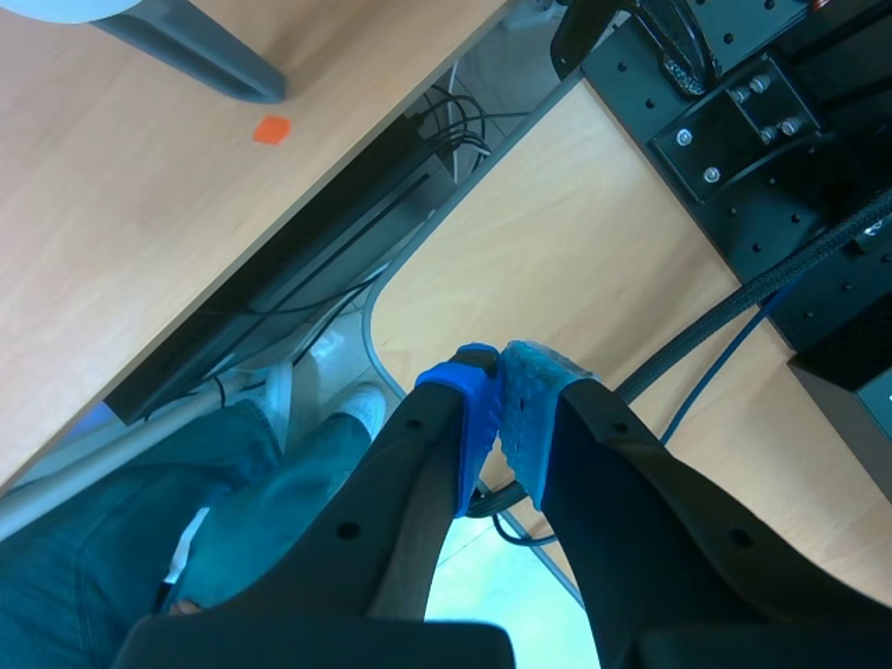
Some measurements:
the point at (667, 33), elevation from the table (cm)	1.7
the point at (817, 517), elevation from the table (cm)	0.0
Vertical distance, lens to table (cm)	39.5
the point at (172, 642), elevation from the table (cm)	35.9
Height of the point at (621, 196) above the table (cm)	0.0
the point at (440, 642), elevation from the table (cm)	35.7
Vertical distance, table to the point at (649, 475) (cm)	32.0
